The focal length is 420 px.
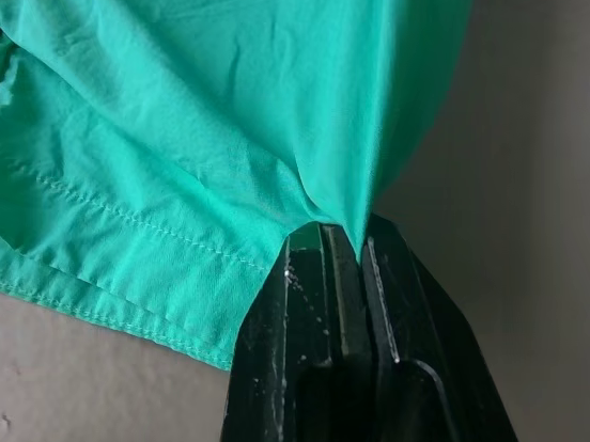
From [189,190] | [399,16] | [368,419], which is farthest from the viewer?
[189,190]

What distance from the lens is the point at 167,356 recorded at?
0.355 feet

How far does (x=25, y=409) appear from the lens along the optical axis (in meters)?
0.11

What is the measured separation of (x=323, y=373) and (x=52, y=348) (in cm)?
8.8

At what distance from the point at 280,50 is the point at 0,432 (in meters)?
0.12

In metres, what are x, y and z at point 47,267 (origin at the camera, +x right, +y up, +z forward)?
(-0.066, -0.012, 0.111)

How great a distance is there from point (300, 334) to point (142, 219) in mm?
70

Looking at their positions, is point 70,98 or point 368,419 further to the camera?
point 70,98

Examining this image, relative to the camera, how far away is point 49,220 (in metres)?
0.11

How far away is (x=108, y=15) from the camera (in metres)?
0.12

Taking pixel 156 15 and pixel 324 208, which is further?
pixel 156 15

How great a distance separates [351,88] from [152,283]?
69 mm

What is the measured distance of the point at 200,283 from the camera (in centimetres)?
10.6

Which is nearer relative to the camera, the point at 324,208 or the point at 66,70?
the point at 324,208

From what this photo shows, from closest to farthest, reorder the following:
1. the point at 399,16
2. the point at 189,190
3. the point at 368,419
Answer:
the point at 368,419, the point at 399,16, the point at 189,190

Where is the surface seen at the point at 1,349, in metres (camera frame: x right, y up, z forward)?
(-0.077, -0.034, 0.110)

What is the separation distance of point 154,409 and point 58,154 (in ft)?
0.25

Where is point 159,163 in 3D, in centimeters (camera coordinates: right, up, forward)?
(-3.7, 1.6, 11.4)

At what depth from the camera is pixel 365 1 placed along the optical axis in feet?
0.32

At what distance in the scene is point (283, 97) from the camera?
0.11 m

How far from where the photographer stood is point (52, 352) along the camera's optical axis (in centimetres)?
11.0

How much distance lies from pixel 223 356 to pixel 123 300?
0.03 m

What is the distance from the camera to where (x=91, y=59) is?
0.393 ft
